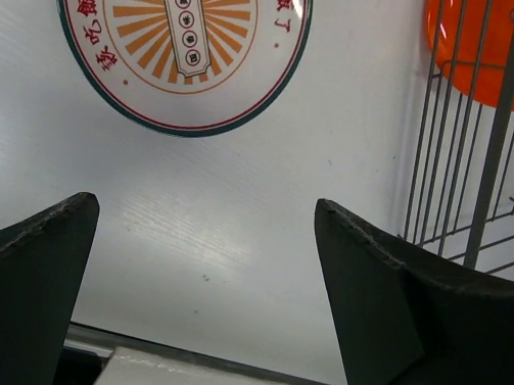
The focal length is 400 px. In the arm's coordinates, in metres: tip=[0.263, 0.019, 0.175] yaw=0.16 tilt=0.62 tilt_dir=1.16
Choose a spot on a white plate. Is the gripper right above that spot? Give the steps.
White plate: at (186, 7)
Where the gripper would land: (131, 106)
Offset right in the image ≈ 0.039 m
Offset up in the image ≈ 0.068 m
Image right, in the arm's axes = (cos(yaw), sin(yaw)) = (cos(0.16), sin(0.16)) = (0.987, 0.159)
Image up, in the arm's axes = (-sin(yaw), cos(yaw)) = (-0.159, 0.987)
Move = offset right × image right + offset up × image up = 0.039 × (0.987, 0.159) + 0.068 × (-0.159, 0.987) = (0.028, 0.073) m
Target = tip + move = (0.263, 0.019) + (0.028, 0.073) = (0.291, 0.092) m
Length of the move = √(0.028² + 0.073²) = 0.078 m
Lined up (within 0.02 m)? 0.078 ≥ 0.02, so no
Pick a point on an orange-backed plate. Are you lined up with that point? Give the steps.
Orange-backed plate: at (507, 2)
Where the gripper would land: (131, 106)
Offset right in the image ≈ 0.279 m
Offset up in the image ≈ 0.074 m
Image right, in the arm's axes = (cos(yaw), sin(yaw)) = (cos(0.16), sin(0.16)) = (0.987, 0.159)
Image up, in the arm's axes = (-sin(yaw), cos(yaw)) = (-0.159, 0.987)
Move = offset right × image right + offset up × image up = 0.279 × (0.987, 0.159) + 0.074 × (-0.159, 0.987) = (0.264, 0.117) m
Target = tip + move = (0.263, 0.019) + (0.264, 0.117) = (0.527, 0.136) m
Length of the move = √(0.264² + 0.117²) = 0.289 m
Lined up (within 0.02 m)? 0.289 ≥ 0.02, so no
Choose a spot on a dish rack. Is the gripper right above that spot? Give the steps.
Dish rack: at (457, 191)
Where the gripper would land: (131, 106)
Offset right in the image ≈ 0.362 m
Offset up in the image ≈ -0.127 m
Image right, in the arm's axes = (cos(yaw), sin(yaw)) = (cos(0.16), sin(0.16)) = (0.987, 0.159)
Image up, in the arm's axes = (-sin(yaw), cos(yaw)) = (-0.159, 0.987)
Move = offset right × image right + offset up × image up = 0.362 × (0.987, 0.159) + (-0.127) × (-0.159, 0.987) = (0.377, -0.068) m
Target = tip + move = (0.263, 0.019) + (0.377, -0.068) = (0.640, -0.049) m
Length of the move = √(0.377² + (-0.068)²) = 0.383 m
Lined up (within 0.02 m)? 0.383 ≥ 0.02, so no
